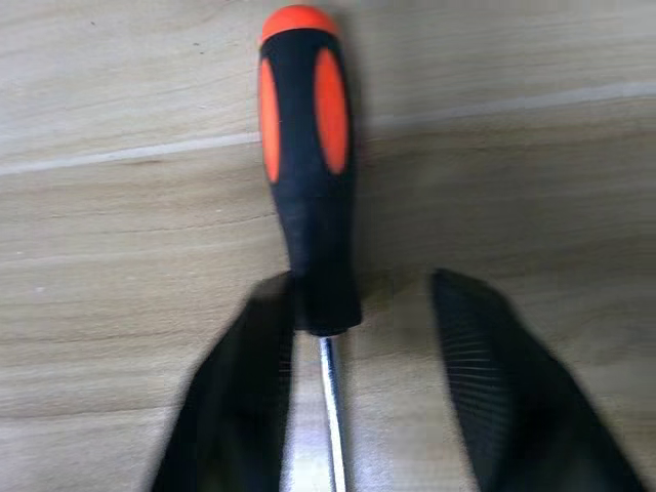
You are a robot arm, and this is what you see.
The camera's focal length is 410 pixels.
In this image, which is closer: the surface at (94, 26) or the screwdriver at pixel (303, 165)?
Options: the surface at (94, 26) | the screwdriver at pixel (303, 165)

the screwdriver at pixel (303, 165)

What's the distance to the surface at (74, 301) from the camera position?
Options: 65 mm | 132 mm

132 mm

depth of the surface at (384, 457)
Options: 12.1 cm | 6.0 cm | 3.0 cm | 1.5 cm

12.1 cm

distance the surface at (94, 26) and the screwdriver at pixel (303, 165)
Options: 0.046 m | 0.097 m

0.097 m

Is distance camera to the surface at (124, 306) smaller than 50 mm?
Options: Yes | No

No

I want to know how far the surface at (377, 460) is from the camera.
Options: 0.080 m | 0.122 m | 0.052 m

0.122 m

